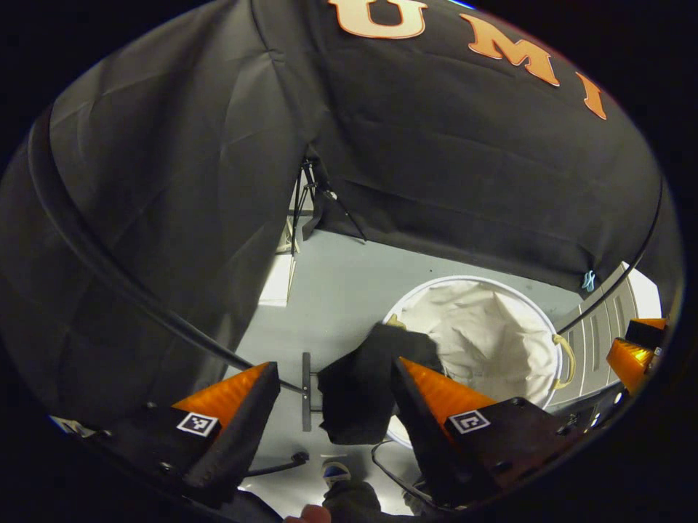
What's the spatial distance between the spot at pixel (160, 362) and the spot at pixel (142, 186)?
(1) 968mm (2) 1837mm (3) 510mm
3
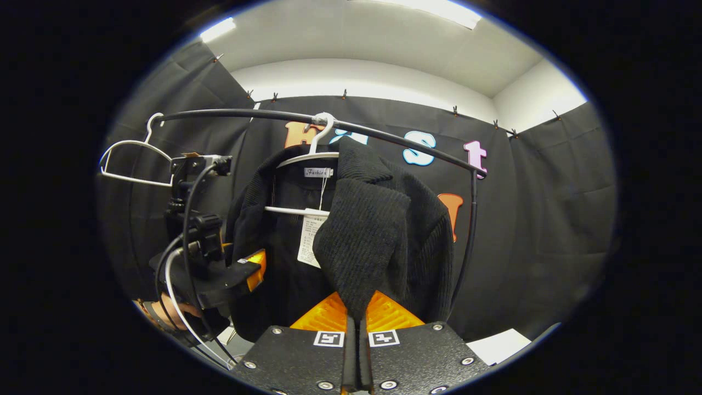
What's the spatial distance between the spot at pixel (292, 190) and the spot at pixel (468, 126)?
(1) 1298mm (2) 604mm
1
